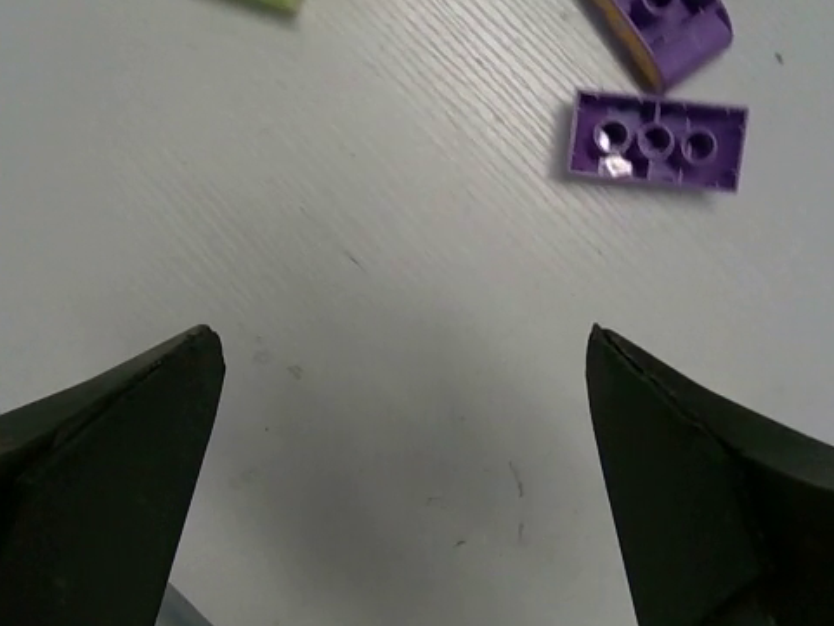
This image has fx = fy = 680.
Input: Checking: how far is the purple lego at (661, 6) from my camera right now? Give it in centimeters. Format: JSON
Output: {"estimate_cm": 25.5}
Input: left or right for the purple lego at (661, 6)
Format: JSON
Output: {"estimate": "right"}
